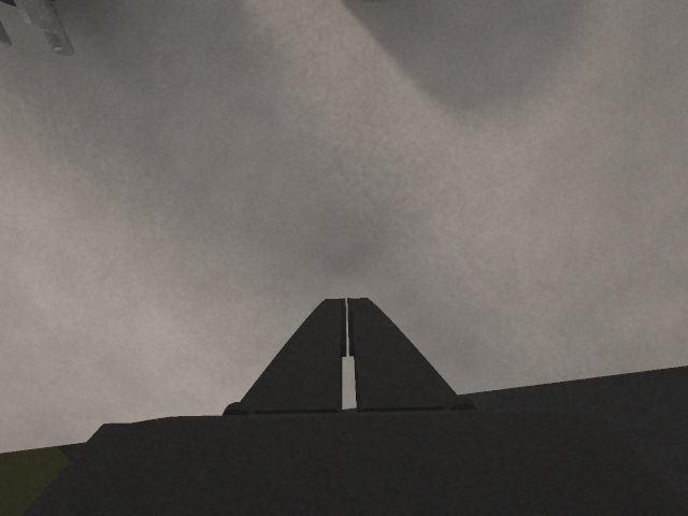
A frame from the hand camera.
**What's the depth to the spot at pixel column 497, row 147?
A) 7.3 inches
B) 5.1 inches
C) 3.6 inches**
C

**What's the depth of the spot at pixel column 527, row 84 in this frame?
A) 3.3 inches
B) 5.5 inches**
A

**Depth reading at the spot at pixel column 229, row 17?
A) 3.1 inches
B) 2.1 inches
C) 4.6 inches
D) 6.7 inches**
A

